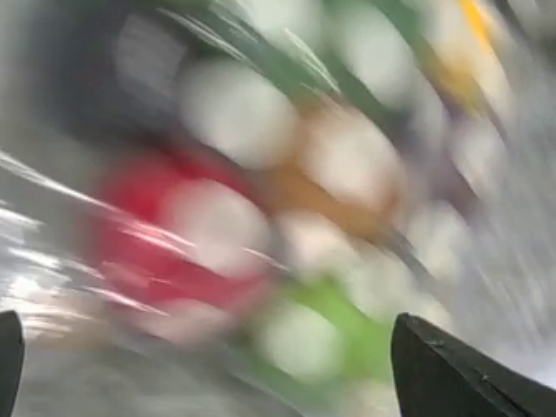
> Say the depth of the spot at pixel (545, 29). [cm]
approximately 40.5 cm
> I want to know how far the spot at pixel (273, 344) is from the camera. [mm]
approximately 255 mm
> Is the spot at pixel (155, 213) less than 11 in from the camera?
yes
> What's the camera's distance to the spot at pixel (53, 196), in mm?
approximately 277 mm
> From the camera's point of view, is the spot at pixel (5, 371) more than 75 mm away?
yes
